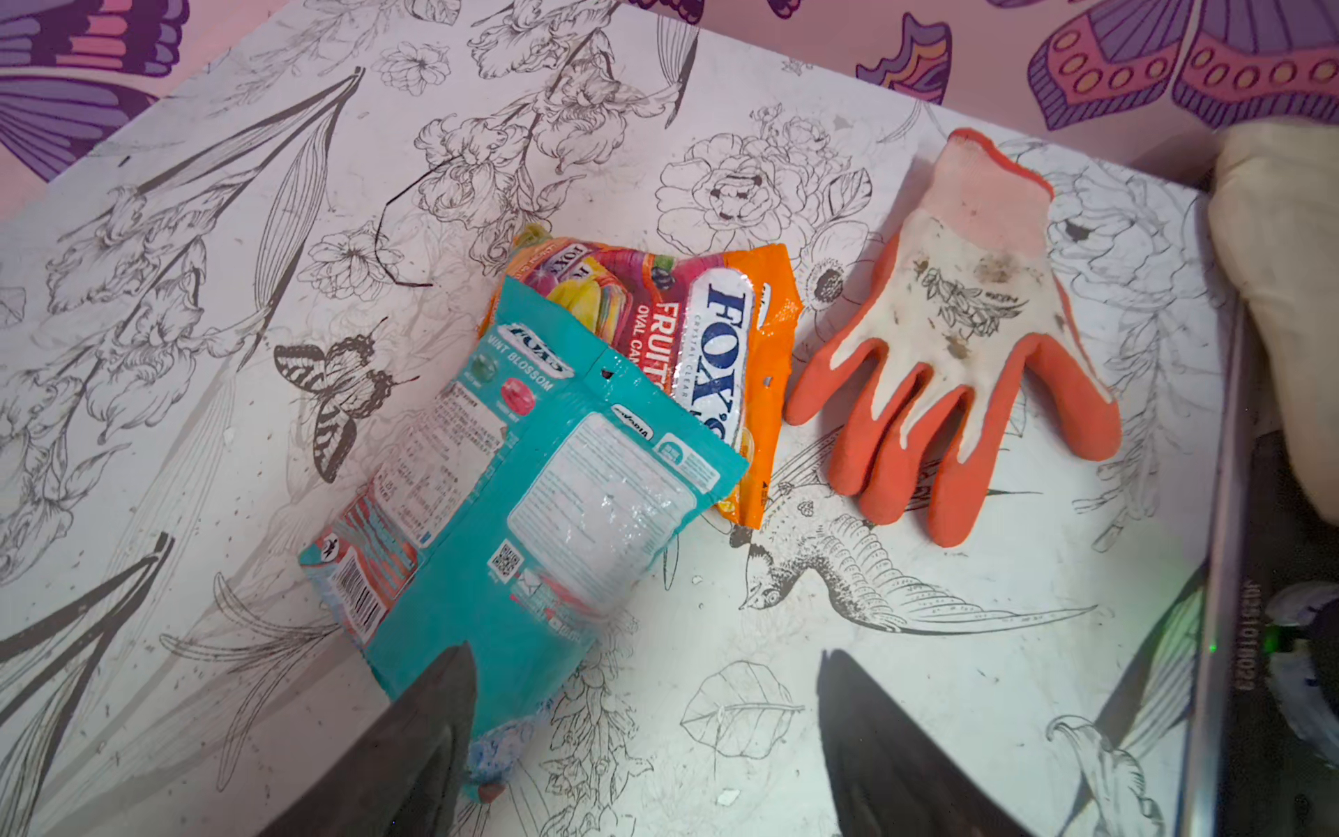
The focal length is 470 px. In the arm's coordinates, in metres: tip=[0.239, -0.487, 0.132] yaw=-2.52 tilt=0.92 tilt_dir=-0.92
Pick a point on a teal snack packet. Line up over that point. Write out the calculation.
Teal snack packet: pixel (522, 492)
Where the gripper would land: (651, 667)
Error right in the picture ~ -0.051 m
Error up in the picture ~ 0.061 m
Picture right, in the arm's axes = (cos(yaw), sin(yaw)) = (cos(-2.52), sin(-2.52)) = (-0.813, -0.582)
Picture up, in the arm's axes = (-sin(yaw), cos(yaw)) = (0.582, -0.813)
Move = error right * picture right + error up * picture up = -0.051 * (-0.813, -0.582) + 0.061 * (0.582, -0.813) = (0.077, -0.020) m
Goal = tip + move = (0.239, -0.487) + (0.077, -0.020) = (0.316, -0.507) m
Length of the move = sqrt(0.077**2 + (-0.020)**2) = 0.080 m
Lined up already (within 0.02 m)? 0.080 >= 0.02, so no
